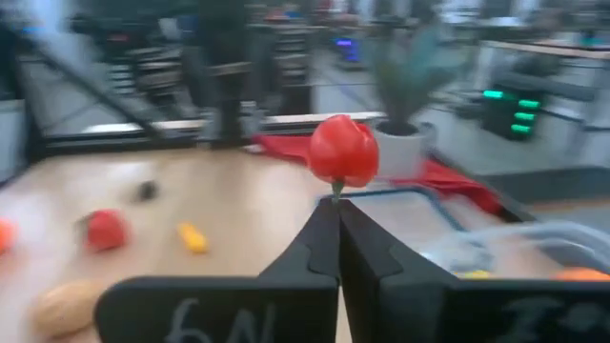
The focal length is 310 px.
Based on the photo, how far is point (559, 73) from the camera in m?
2.736

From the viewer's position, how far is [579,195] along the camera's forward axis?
2.075m

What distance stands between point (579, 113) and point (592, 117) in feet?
0.307

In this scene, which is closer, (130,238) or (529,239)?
(529,239)

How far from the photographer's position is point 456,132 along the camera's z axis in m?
3.288

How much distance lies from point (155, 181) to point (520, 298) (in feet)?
1.779

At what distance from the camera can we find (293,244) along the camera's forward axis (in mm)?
73

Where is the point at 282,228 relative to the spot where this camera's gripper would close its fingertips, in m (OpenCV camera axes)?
(-0.038, 0.055, 0.285)

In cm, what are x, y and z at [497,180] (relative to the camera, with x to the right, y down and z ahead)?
(143.8, 7.7, 228.6)

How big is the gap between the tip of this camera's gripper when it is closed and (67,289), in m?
0.270

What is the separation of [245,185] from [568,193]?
2499 mm

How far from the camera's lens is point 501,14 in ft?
9.968

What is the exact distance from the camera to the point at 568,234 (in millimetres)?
284

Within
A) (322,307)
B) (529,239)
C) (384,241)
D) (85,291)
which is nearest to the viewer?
(322,307)

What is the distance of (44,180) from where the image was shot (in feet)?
1.671

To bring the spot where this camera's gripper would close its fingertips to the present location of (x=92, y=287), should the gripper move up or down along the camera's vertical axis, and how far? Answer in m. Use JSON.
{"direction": "down", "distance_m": 0.082}

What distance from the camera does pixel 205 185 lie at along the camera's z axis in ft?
1.630

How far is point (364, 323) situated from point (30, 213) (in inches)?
20.63

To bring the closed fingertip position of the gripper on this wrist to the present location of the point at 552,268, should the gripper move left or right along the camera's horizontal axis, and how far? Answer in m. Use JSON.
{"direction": "right", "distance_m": 0.256}

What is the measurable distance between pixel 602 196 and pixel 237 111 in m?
2.603

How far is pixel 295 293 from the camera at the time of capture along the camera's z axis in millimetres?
34

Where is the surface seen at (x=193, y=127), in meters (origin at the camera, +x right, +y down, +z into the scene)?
(-0.250, -0.097, 0.696)

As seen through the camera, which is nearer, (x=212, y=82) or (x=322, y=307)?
(x=322, y=307)

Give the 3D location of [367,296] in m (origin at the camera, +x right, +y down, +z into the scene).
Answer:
(0.014, 0.028, 0.068)

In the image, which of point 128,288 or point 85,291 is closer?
point 128,288

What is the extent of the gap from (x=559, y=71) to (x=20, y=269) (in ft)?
12.002

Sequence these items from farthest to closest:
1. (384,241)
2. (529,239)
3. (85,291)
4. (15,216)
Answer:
(15,216)
(529,239)
(85,291)
(384,241)
